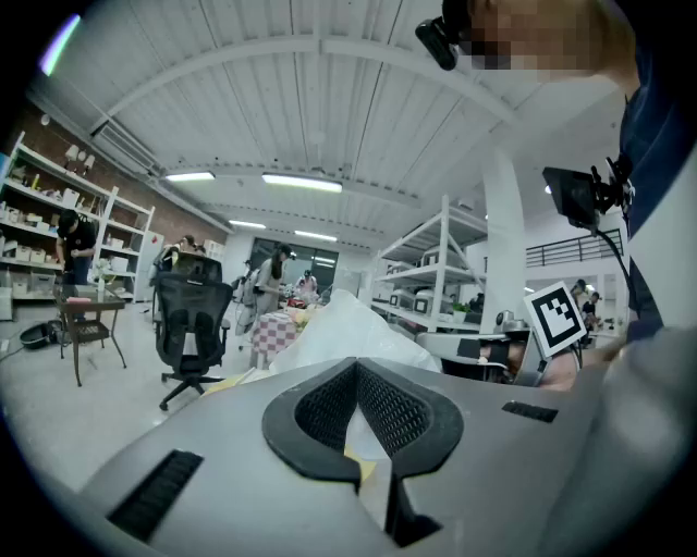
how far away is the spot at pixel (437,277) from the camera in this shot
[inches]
Maybe 44.3 in.

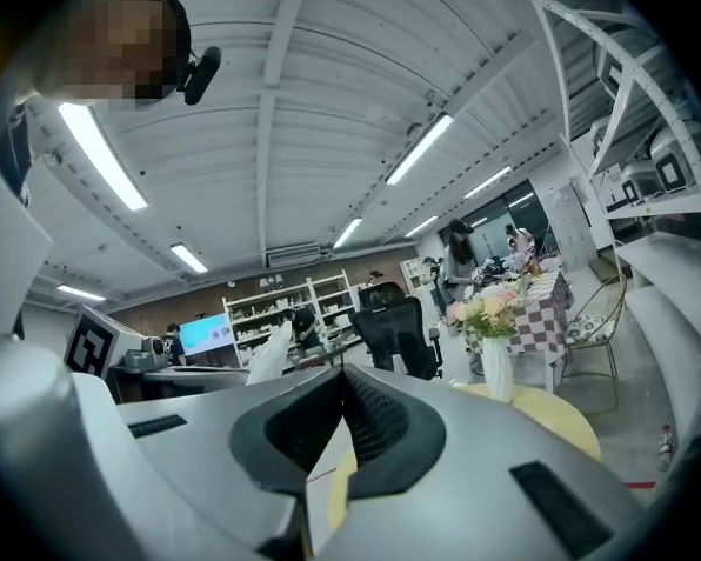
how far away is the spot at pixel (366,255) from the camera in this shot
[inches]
Maybe 199.6 in.

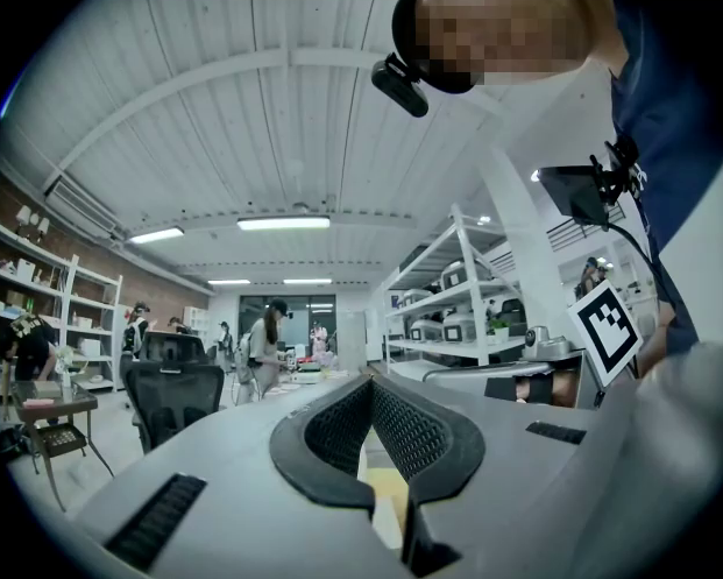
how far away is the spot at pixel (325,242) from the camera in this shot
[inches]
Maybe 132.9 in.

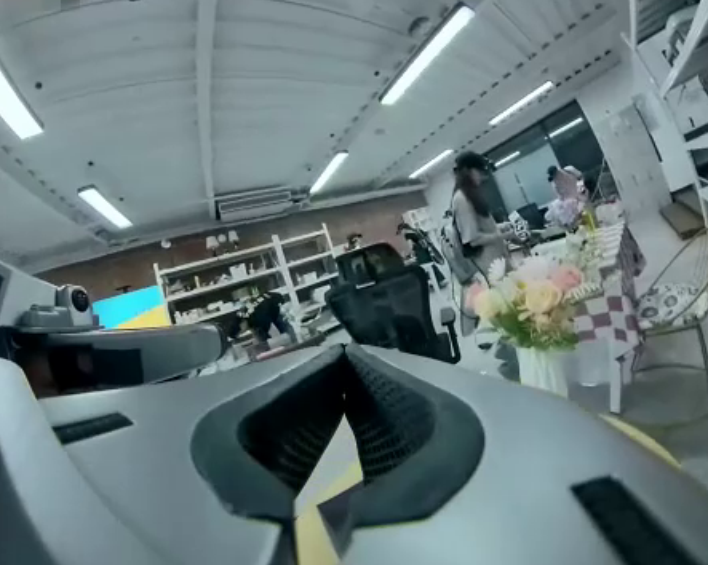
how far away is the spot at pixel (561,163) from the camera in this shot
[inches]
Maybe 137.3 in.

